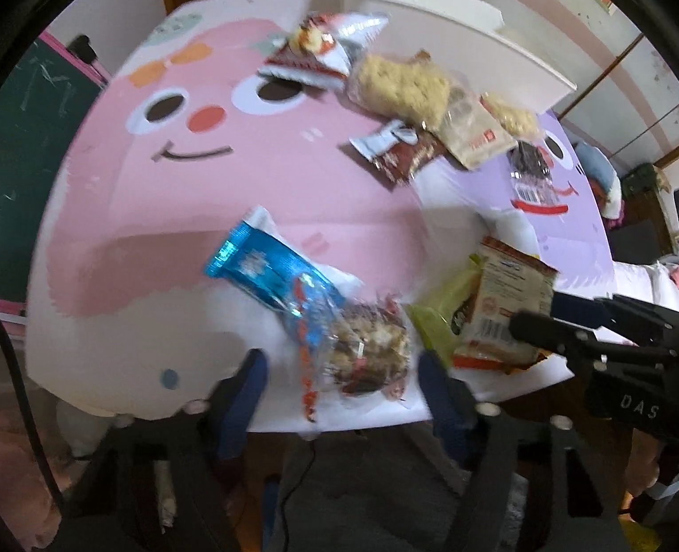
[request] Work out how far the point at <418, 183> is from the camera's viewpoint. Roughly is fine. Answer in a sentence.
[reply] I'd say 0.19 m.
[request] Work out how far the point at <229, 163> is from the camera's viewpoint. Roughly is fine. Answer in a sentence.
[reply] I'd say 0.17 m.
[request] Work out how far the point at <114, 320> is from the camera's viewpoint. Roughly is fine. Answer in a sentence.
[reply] I'd say 0.13 m.
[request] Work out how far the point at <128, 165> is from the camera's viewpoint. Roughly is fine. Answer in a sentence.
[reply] I'd say 0.16 m.
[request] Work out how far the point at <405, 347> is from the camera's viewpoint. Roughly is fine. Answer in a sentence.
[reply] I'd say 0.13 m.
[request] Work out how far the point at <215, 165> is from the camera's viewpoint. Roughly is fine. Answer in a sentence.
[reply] I'd say 0.17 m.
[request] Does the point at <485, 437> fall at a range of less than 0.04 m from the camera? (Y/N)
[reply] N
